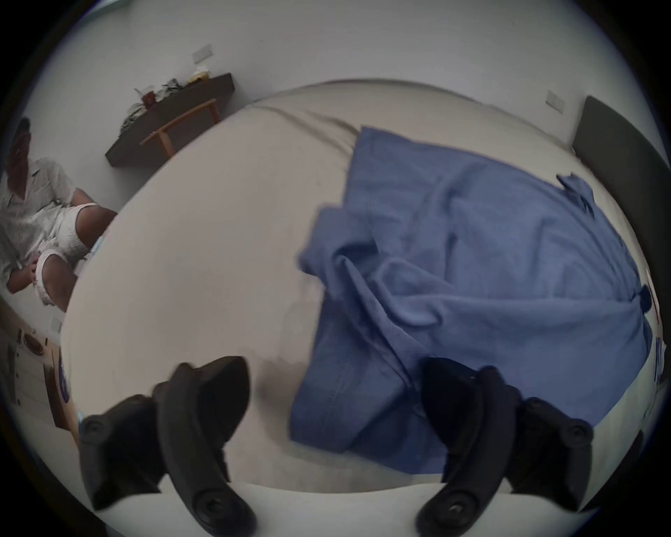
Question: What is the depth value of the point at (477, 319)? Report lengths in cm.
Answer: 12.7 centimeters

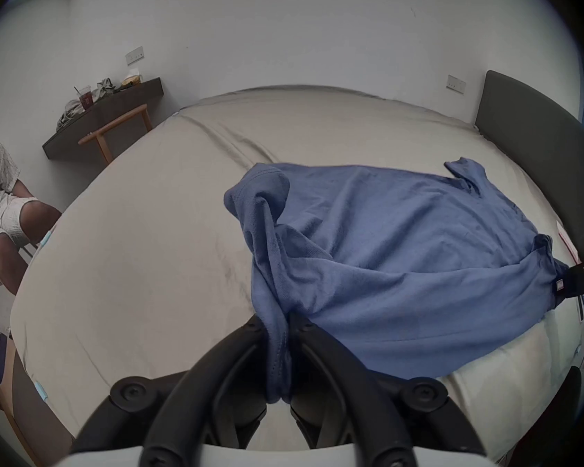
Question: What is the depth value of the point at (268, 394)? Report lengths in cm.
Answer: 8.3 centimeters

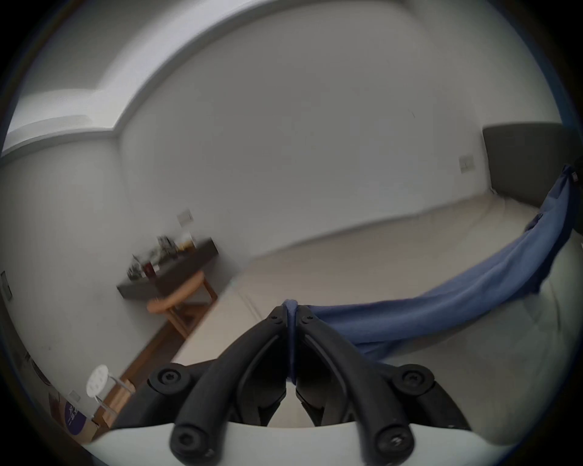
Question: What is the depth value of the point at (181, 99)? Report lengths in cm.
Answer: 89.6 centimeters

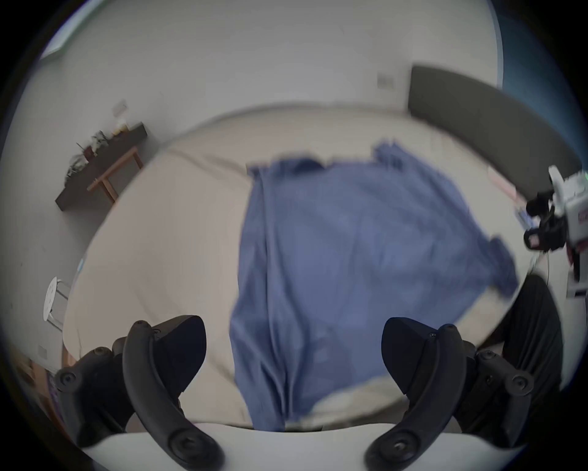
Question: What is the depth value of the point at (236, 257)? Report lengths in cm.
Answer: 27.7 centimeters

